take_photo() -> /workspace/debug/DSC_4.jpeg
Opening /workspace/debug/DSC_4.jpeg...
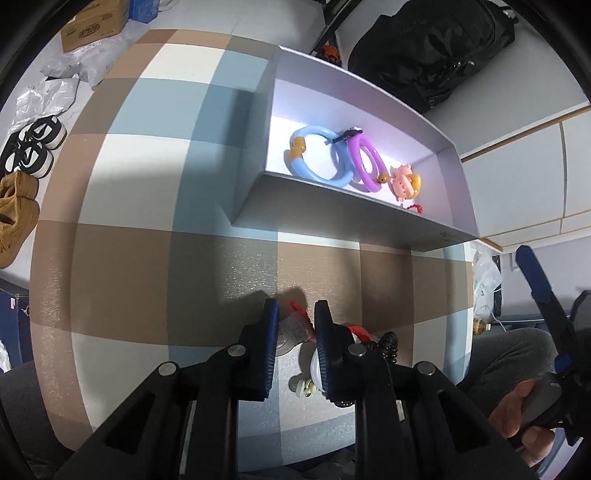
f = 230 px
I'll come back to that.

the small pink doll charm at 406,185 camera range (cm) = 17.7
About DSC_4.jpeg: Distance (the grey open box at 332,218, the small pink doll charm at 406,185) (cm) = 10.9
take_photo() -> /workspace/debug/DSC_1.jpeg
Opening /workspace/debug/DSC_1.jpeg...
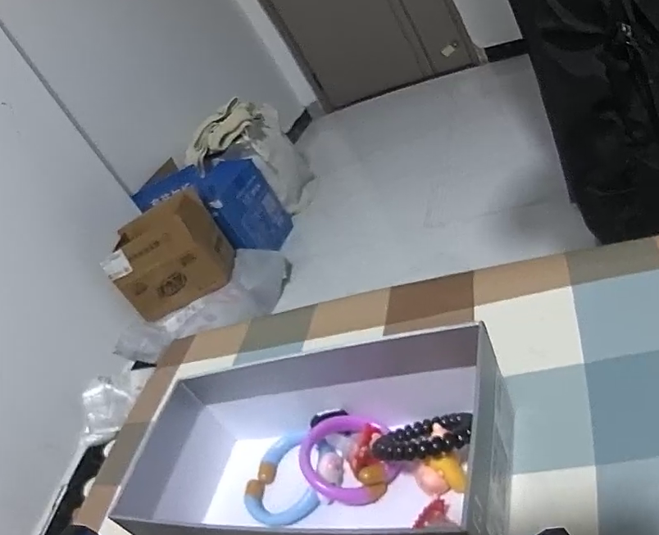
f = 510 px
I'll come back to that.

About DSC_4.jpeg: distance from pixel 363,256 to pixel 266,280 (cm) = 7.5
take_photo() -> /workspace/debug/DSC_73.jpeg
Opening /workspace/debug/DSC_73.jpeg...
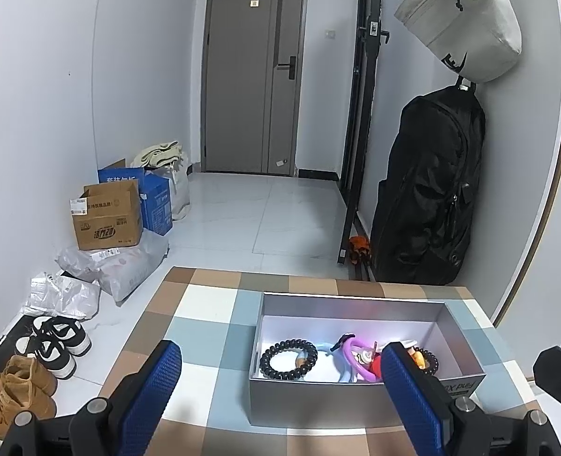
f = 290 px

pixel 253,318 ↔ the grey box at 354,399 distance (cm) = 15.9
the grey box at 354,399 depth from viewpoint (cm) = 16.3
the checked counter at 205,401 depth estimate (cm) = 19.8
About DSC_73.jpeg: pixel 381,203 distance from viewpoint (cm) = 67.1
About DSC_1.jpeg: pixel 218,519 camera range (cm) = 25.6
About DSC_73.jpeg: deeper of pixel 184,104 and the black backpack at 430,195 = pixel 184,104
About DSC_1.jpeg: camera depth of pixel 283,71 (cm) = 248.6
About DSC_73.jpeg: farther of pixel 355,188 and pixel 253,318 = pixel 355,188
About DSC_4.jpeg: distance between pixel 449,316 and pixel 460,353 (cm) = 6.5
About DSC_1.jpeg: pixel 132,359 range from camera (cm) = 121.5
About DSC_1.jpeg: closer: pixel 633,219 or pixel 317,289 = pixel 633,219
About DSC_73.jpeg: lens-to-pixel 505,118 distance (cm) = 38.6
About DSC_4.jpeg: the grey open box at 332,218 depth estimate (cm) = 11.3
